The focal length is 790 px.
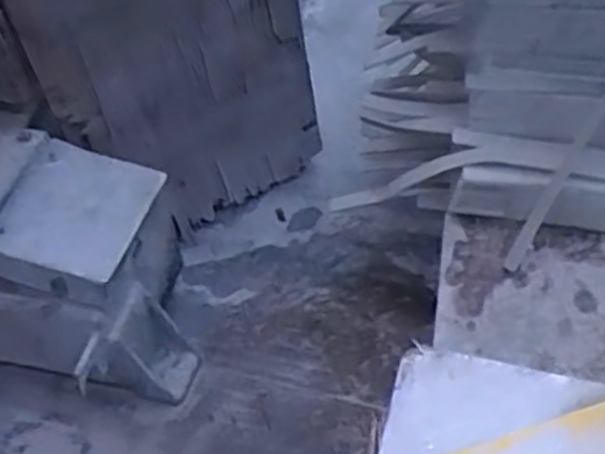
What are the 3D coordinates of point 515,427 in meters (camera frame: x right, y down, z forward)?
(0.163, 0.153, 0.603)

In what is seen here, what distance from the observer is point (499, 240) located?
4.636ft

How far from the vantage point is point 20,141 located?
140.1 cm

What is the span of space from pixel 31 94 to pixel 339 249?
28.30 inches

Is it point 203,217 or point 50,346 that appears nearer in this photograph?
point 50,346

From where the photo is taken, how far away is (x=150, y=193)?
1.421 meters

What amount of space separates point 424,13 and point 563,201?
1.749 feet

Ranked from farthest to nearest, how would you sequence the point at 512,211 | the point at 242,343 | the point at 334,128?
the point at 334,128 → the point at 242,343 → the point at 512,211

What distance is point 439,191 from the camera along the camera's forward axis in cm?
149.2

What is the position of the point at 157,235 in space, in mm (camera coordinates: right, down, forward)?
(-271, 16, 1485)

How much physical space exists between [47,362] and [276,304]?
467mm

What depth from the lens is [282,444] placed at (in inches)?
58.66

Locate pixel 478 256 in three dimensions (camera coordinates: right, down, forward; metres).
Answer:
(0.314, 0.053, 1.405)

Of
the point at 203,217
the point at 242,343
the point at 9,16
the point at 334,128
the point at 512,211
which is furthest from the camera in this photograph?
the point at 334,128

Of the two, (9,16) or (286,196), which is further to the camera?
(286,196)

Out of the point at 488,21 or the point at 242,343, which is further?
the point at 242,343

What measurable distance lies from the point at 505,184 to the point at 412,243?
0.351 metres

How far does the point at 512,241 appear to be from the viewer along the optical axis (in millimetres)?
1403

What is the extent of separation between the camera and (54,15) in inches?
53.69

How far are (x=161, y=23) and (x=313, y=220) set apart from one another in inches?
23.18

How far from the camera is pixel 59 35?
1.393 metres

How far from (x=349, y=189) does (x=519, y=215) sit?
39.9cm

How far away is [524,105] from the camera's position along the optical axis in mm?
1423
